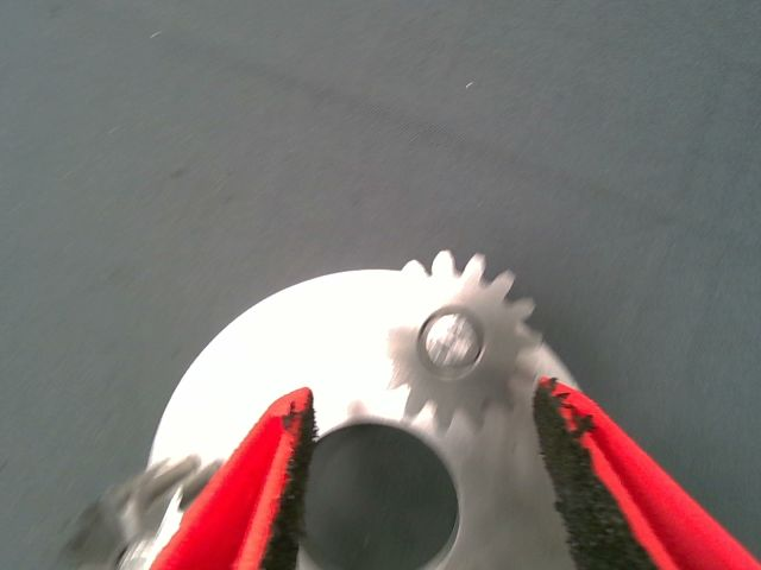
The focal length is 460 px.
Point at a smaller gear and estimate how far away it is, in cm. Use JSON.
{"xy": [457, 346], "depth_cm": 12.3}
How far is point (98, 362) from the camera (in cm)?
14.9
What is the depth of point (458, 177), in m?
0.147
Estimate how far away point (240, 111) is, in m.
0.152
